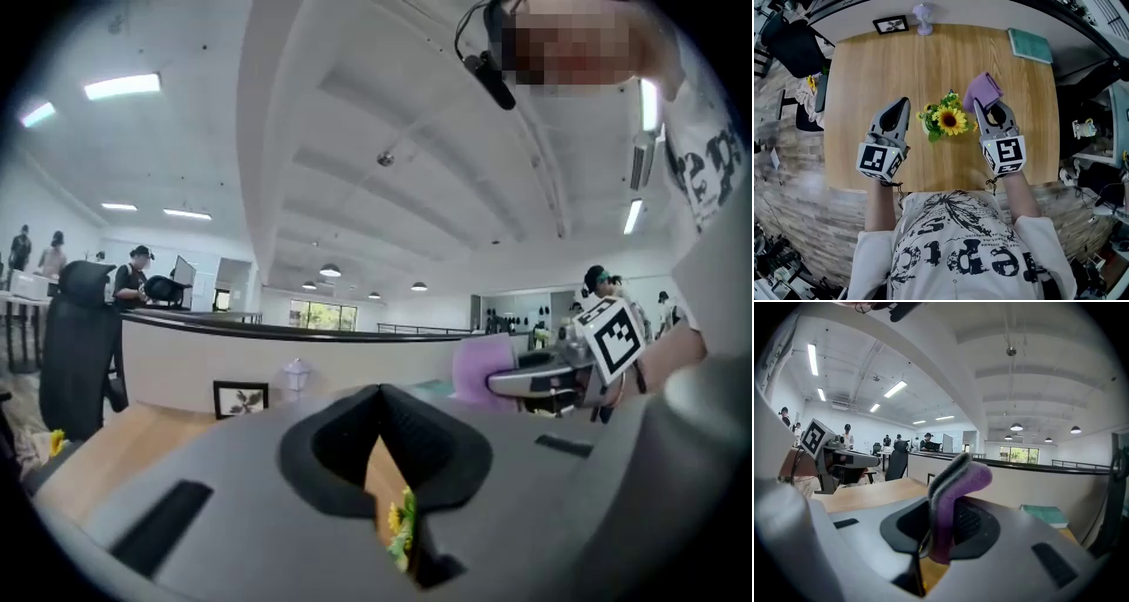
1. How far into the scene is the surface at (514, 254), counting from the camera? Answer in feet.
Approximately 14.2 feet.
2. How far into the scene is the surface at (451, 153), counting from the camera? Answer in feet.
Approximately 7.1 feet.
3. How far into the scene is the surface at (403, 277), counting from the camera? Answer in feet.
Approximately 20.7 feet.
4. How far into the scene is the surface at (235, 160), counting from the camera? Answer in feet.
Approximately 6.6 feet.
